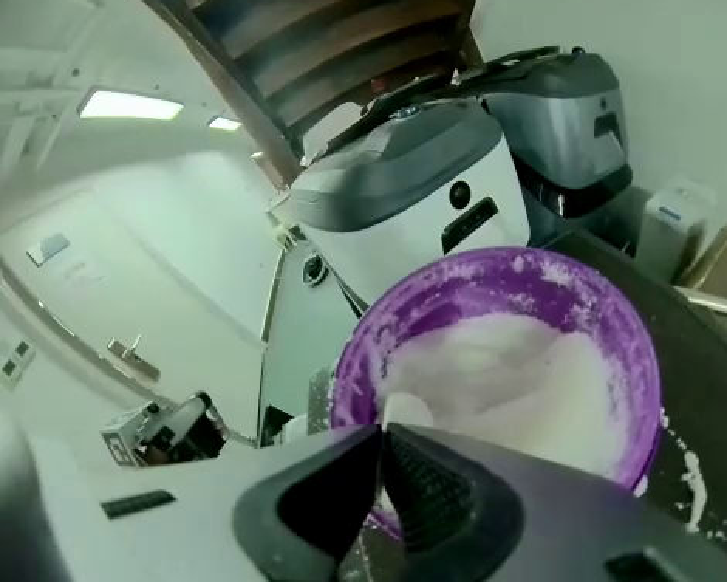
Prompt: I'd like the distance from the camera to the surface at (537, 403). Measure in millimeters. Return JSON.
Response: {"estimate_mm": 119}

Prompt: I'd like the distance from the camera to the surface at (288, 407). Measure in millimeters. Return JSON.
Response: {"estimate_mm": 1641}

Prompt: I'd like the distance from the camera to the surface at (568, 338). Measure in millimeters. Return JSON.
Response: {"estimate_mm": 122}

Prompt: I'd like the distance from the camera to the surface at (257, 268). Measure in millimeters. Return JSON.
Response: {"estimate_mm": 3124}

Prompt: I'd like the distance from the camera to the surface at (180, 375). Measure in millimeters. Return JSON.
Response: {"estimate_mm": 1444}

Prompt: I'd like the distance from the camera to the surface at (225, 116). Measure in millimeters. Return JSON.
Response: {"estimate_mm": 2830}

